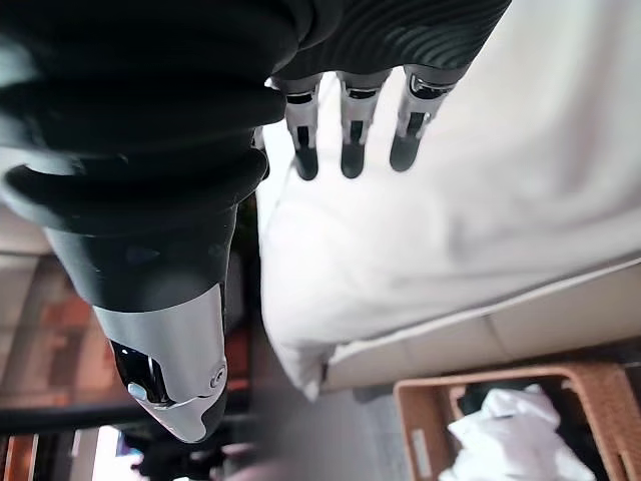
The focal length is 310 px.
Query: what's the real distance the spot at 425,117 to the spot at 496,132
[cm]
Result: about 21.8 cm
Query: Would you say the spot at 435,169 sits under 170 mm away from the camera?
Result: no
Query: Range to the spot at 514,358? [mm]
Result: about 499 mm
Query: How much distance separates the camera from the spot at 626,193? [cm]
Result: about 28.5 cm
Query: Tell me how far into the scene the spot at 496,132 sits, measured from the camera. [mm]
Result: about 320 mm
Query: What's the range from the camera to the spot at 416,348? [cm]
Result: about 65.0 cm
